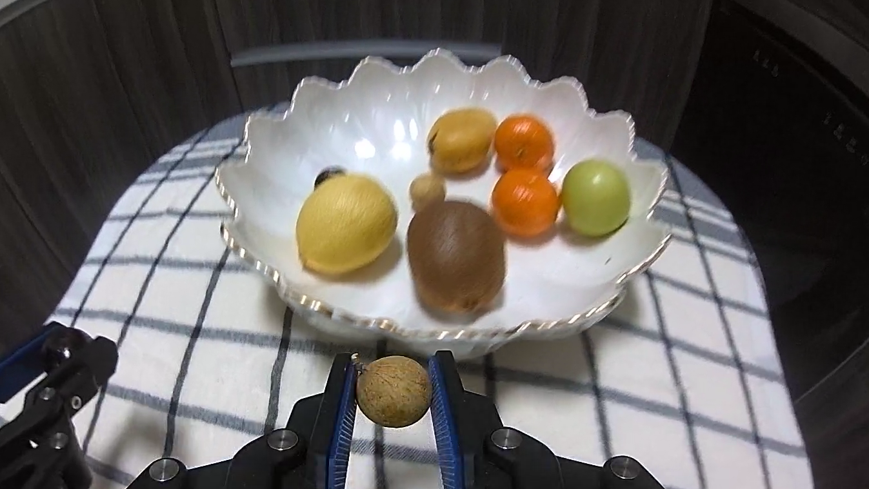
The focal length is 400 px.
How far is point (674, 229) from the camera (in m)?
0.264
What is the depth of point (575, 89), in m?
0.278
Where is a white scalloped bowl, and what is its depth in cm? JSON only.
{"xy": [283, 126], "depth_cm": 28.6}
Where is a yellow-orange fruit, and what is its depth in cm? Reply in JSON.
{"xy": [462, 140], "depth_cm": 28.1}
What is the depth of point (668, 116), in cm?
66.0
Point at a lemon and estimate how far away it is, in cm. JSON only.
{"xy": [346, 224], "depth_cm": 21.2}
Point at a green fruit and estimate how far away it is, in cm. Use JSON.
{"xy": [596, 197], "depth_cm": 21.2}
